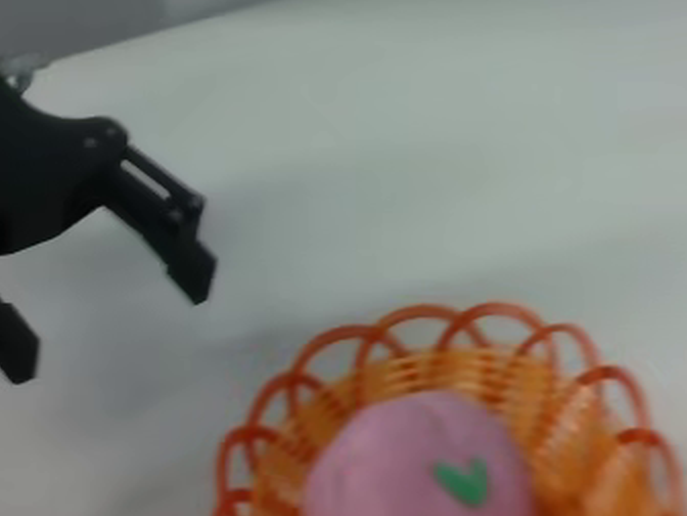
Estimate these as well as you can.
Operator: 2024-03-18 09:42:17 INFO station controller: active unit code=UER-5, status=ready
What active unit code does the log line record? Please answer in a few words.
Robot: UER-5
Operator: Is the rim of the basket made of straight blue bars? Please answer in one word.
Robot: No
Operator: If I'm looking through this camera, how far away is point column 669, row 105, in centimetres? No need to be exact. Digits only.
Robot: 59
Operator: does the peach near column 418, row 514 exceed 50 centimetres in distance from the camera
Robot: No
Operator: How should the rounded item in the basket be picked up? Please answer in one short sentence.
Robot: Grasp it gently around its sides and lift it straight up clear of the rim.
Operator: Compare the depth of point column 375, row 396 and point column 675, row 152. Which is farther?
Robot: point column 675, row 152
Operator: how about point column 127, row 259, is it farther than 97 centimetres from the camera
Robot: No
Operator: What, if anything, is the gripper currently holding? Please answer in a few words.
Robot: Nothing; it is empty.
